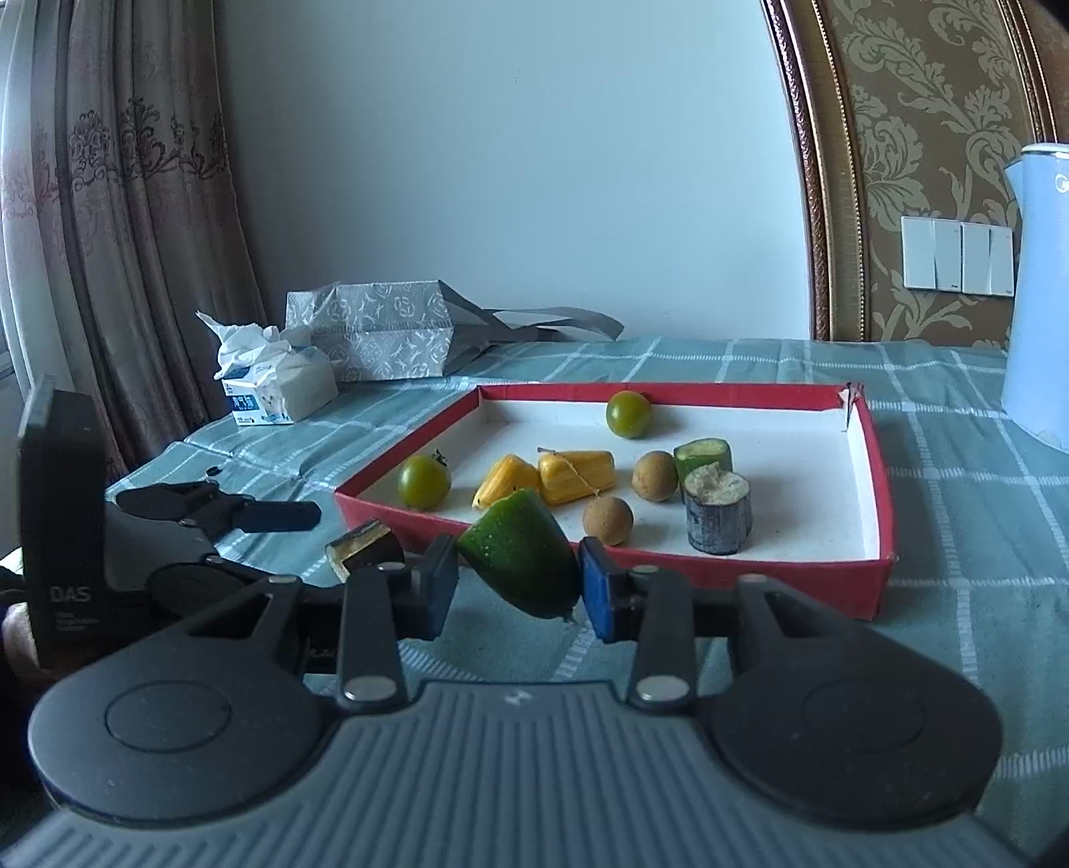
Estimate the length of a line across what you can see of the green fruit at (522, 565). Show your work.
Actual span ≈ 2.4 cm
Opposite edges: (494, 590), (563, 532)
Apparent span = √((563 − 494)² + (590 − 532)²) = 90 px
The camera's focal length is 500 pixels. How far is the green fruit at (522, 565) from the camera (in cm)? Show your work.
Distance = focal length × actual span / apparent span = 500 × 2.4 / 90 = 13.3 cm
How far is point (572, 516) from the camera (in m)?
0.29
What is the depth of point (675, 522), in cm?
26.4
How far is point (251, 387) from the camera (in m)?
0.55
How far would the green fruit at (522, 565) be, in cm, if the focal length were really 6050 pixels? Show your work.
Distance = focal length × actual span / apparent span = 6050 × 2.4 / 90 = 161.3 cm
